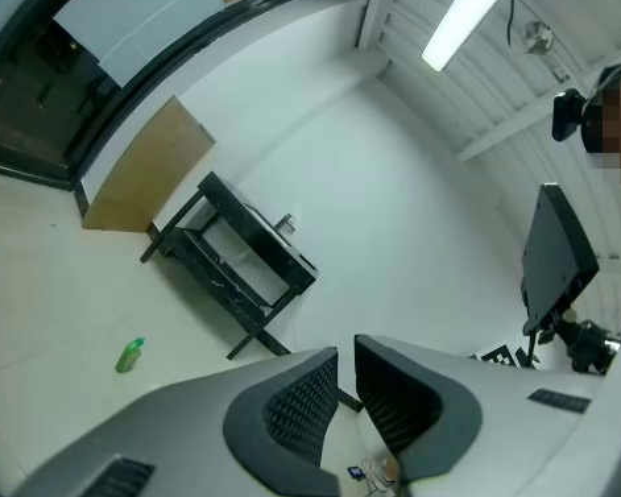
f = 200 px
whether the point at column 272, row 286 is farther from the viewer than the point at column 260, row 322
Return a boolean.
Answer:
true
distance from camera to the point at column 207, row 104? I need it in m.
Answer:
Depth: 1.13 m.
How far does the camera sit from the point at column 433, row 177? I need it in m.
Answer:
Its depth is about 1.64 m.
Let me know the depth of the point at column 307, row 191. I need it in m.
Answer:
It's 1.70 m away.
